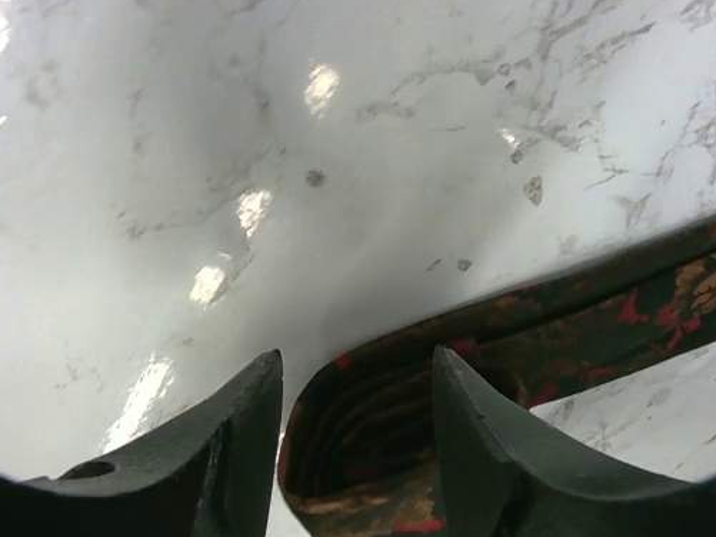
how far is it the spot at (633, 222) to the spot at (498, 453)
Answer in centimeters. 15.8 cm
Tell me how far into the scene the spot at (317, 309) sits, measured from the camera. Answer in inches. 7.3 in
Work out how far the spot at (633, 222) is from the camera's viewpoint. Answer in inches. 8.2 in
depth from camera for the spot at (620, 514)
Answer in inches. 1.7 in
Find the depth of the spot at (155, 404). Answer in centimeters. 18.7 cm
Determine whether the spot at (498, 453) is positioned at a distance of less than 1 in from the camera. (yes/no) No
